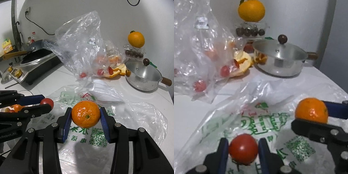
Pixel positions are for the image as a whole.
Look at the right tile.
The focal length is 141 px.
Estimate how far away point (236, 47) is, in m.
0.41
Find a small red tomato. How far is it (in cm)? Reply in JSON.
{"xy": [243, 148], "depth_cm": 11.4}
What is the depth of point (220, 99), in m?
0.30
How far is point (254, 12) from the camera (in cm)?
39.5
